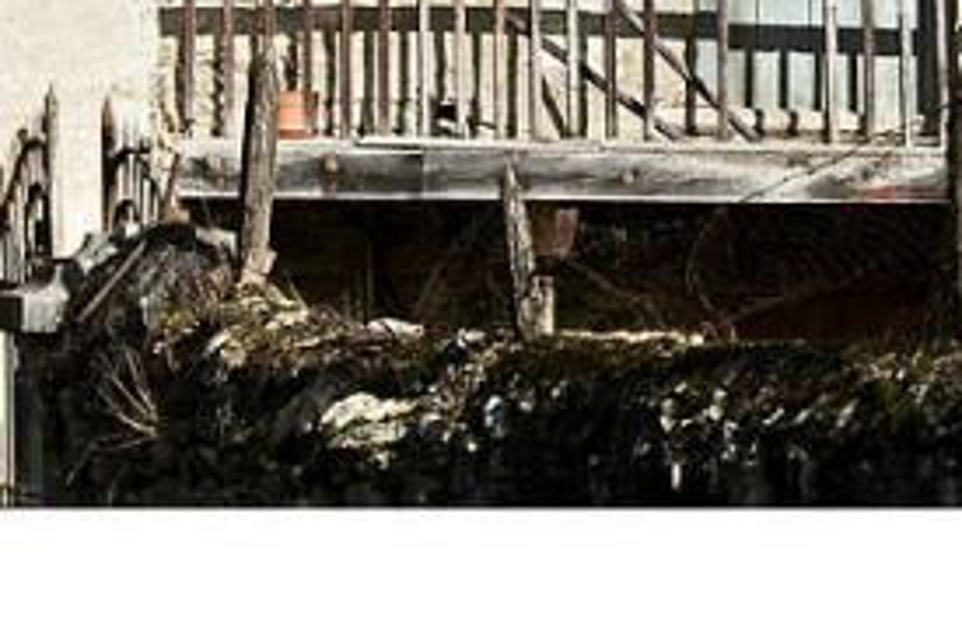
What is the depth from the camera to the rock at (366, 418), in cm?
1091.4
